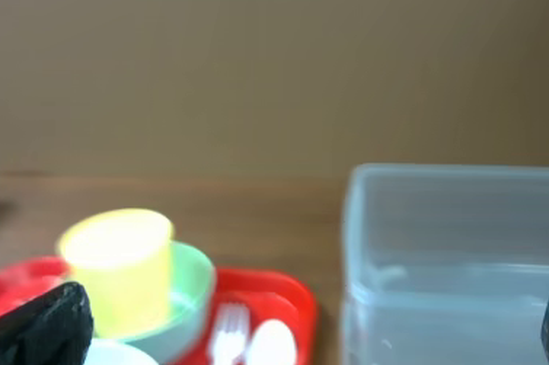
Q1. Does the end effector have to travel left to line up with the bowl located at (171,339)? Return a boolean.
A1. True

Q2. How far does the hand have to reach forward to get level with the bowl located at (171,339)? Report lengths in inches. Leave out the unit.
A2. 6.7

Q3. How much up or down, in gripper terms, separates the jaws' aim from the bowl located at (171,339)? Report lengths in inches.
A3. down 7.9

